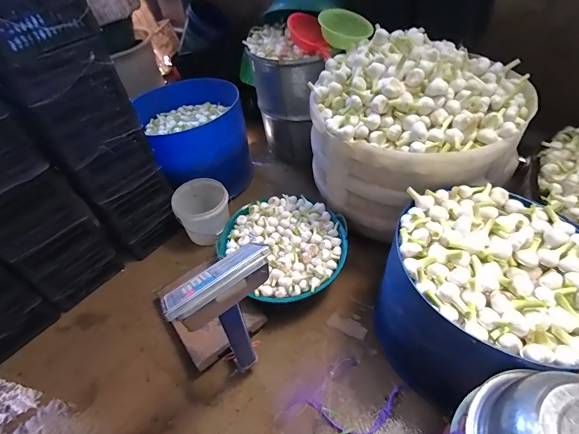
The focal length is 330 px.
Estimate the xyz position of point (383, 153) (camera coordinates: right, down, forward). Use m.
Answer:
(0.326, -0.222, 1.148)

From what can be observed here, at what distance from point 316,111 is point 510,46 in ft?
3.329

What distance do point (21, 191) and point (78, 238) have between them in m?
0.295

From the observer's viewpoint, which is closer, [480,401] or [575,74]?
[480,401]

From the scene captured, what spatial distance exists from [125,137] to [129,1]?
1.543 metres

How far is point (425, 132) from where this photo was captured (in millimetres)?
1088

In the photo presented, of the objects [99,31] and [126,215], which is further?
[126,215]

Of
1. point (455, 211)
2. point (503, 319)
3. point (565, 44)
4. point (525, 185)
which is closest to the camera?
point (503, 319)

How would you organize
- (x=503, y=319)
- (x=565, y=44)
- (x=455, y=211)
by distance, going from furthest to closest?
1. (x=565, y=44)
2. (x=455, y=211)
3. (x=503, y=319)

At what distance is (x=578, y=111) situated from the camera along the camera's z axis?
1423mm

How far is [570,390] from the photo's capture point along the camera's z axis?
611mm

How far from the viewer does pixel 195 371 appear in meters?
1.234

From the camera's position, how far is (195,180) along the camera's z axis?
1679 mm

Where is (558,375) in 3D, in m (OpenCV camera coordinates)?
(0.532, 0.313, 0.652)

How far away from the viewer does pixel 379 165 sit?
46.64 inches

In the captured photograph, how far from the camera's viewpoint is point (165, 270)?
5.302 ft

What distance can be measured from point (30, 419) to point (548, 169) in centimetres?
211.4

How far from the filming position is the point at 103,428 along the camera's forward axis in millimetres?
1153

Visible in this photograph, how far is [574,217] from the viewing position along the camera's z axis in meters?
1.118

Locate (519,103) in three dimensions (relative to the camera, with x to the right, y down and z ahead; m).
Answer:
(0.822, -0.406, 1.178)

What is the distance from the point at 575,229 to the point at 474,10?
0.992m

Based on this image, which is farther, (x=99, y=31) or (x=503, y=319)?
(x=99, y=31)

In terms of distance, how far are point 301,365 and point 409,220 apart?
25.92 inches
